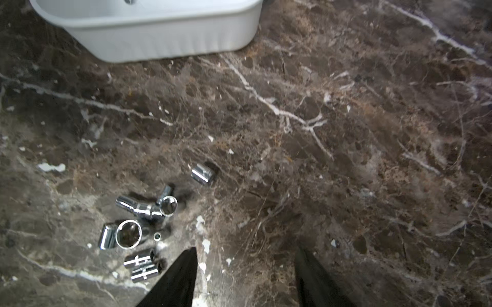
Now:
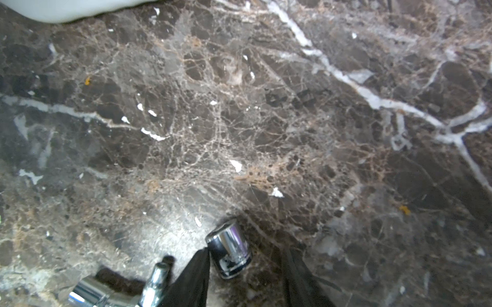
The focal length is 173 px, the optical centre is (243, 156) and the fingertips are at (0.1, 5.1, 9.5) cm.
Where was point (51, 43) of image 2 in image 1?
[108, 72]
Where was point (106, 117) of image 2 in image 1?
[139, 112]
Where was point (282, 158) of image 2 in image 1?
[233, 135]
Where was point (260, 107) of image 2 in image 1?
[224, 111]
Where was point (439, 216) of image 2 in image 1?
[304, 161]
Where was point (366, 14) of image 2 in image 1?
[273, 73]
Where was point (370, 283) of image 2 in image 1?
[274, 193]
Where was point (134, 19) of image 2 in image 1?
[159, 65]
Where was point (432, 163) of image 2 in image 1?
[301, 139]
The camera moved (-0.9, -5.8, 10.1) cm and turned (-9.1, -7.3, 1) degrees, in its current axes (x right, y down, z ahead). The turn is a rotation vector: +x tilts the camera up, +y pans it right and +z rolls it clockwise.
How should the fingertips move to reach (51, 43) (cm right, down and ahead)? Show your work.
Same point in image 1: (108, 72)
Lens distortion: small
Without the rotation = (108, 72) rotated by (9.1, 7.3, -1) degrees = (129, 47)
Shift in x = 129 - 51 = 78 px
Pixels from centre = 129 - 243 = -114 px
Depth = (focal length · move right - pixels from centre · move ahead) / shift = (173 · (-0.9) - (-114) · 10.1) / 78 = (-155.7 - (-1151.4)) / 78 = 995.7 / 78 = 12.8 cm
Right of the camera ≈ -14.3 cm
Down from the camera ≈ -7.9 cm
Offset = (right, down, depth) - fingertips = (-14.3, -7.9, 12.8) - (0.1, 5.1, 9.5) = (-14.4, -13.0, 3.3) cm
Between the fingers? no
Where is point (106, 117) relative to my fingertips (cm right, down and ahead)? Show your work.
Same point in image 1: (139, 112)
Lens distortion: small
Without the rotation = (139, 112) rotated by (9.1, 7.3, -1) degrees = (162, 87)
Shift in x = 162 - 106 = 56 px
Pixels from centre = 162 - 243 = -81 px
Depth = (focal length · move right - pixels from centre · move ahead) / shift = (173 · (-0.9) - (-81) · 10.1) / 56 = (-155.7 - (-818.1)) / 56 = 662.4 / 56 = 11.8 cm
Right of the camera = (x - centre x) · depth / focal length = (106 - 243) · 11.8 / 173 = -9.3 cm
Down from the camera = (y - centre y) · depth / focal length = (117 - 156) · 11.8 / 173 = -2.7 cm
Offset = (right, down, depth) - fingertips = (-9.3, -2.7, 11.8) - (0.1, 5.1, 9.5) = (-9.4, -7.8, 2.3) cm
Between the fingers? no
